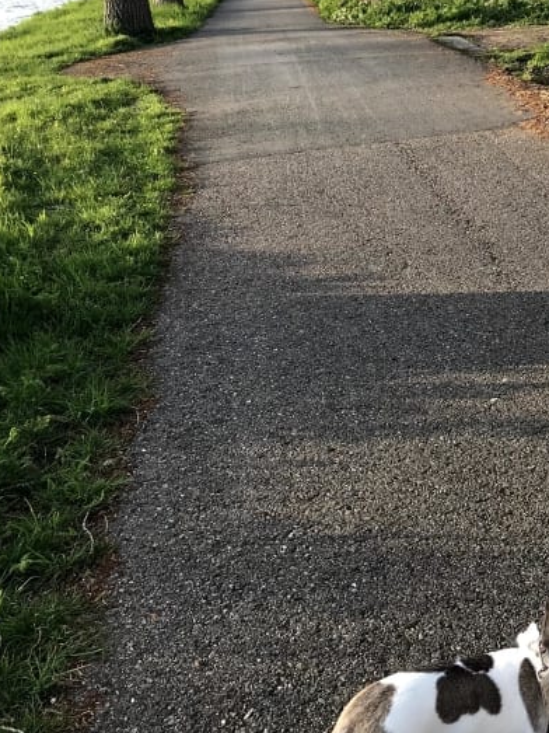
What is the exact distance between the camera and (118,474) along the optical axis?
3.96 metres

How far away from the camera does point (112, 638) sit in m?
3.08

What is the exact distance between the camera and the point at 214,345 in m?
5.06

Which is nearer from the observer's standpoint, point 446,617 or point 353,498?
point 446,617

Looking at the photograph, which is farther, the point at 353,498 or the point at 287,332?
the point at 287,332

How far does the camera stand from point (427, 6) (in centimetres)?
1578

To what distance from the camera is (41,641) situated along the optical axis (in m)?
3.10

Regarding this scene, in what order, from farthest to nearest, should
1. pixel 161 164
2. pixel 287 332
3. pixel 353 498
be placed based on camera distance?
pixel 161 164 > pixel 287 332 > pixel 353 498

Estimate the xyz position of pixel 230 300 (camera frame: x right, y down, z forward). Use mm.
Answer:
(-269, -419, 5647)

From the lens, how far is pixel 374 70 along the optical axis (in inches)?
474

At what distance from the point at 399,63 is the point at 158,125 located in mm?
3978

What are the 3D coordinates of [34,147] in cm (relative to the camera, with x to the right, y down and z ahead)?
(-249, -229, 947)

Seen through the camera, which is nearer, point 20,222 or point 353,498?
point 353,498

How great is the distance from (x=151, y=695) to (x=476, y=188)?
534cm

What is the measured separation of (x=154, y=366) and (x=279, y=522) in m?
1.67

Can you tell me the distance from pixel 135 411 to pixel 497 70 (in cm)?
850

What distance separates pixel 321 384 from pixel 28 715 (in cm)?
216

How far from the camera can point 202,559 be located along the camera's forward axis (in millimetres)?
3387

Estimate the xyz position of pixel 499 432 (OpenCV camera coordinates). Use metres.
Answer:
(1.00, 0.29, 3.89)

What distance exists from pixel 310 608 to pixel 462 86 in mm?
8859

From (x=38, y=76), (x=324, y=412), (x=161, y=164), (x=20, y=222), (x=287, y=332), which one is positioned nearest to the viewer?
(x=324, y=412)

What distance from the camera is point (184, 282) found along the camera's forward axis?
6059 mm

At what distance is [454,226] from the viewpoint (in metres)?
6.38
